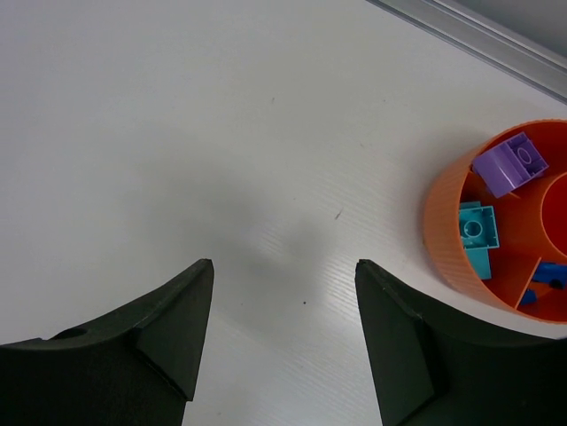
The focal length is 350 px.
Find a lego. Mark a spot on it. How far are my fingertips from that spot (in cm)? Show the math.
Where the fingertips would meet: at (283, 268), depth ~ 14.9 cm
Lego: at (512, 163), depth ~ 23.7 cm
Ahead = object depth - fingertip depth = 23.7 - 14.9 = 8.8 cm
Right of the fingertips ~ 15.5 cm
Down from the fingertips ~ -5.8 cm
Total distance = sqrt(ahead**2 + right**2 + down**2) = sqrt(8.8**2 + 15.5**2 + (-5.8)**2) = 18.7 cm
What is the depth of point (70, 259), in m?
0.34
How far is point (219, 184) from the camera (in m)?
0.35
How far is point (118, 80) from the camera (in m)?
0.36
